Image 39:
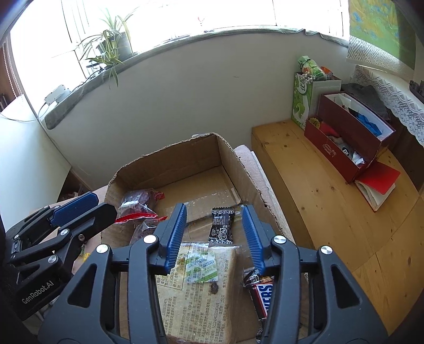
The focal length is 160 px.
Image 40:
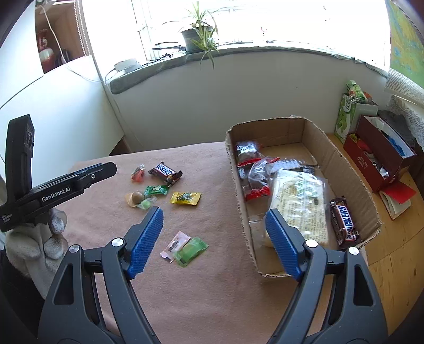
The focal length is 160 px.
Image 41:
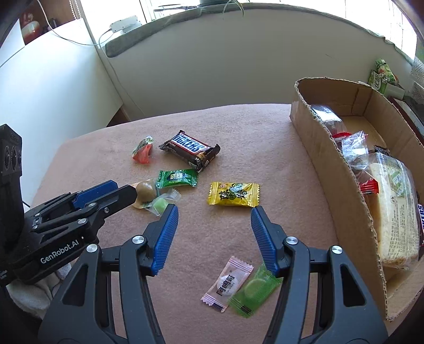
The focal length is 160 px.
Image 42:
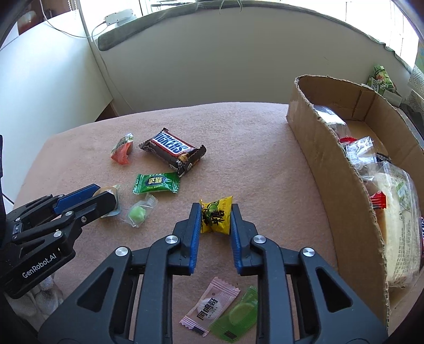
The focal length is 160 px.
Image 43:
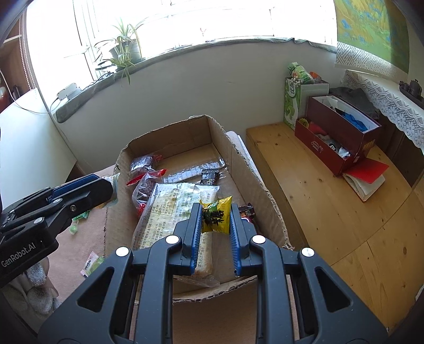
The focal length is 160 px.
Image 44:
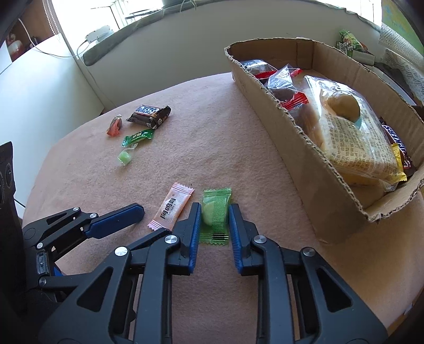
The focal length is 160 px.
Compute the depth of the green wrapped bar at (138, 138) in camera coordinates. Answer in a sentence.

That's 19.4 cm.

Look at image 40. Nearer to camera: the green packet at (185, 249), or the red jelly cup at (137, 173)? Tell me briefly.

The green packet, I think.

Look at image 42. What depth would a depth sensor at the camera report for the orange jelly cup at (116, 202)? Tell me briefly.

Around 12.5 cm.

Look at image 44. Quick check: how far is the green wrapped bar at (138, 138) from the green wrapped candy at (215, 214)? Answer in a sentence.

I get 14.5 cm.

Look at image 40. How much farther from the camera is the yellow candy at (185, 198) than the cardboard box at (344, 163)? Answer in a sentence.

I'd say 7.6 cm.

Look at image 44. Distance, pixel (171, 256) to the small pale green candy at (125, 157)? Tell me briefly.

roughly 14.8 cm

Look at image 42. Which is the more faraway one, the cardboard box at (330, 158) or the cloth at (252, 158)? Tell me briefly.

Farther: the cloth

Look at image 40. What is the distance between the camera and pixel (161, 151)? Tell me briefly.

Roughly 39.3 cm.

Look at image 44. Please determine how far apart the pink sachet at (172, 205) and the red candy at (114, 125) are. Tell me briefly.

approx 17.9 cm

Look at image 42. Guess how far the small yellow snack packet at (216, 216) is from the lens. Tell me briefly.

Roughly 11.0 cm from the viewpoint.

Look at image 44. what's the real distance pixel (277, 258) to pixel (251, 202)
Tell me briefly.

Estimated: 6.2 cm.

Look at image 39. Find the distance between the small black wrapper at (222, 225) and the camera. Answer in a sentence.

The depth is 17.9 cm.

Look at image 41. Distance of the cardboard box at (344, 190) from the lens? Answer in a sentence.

It's roughly 9.1 cm from the lens.

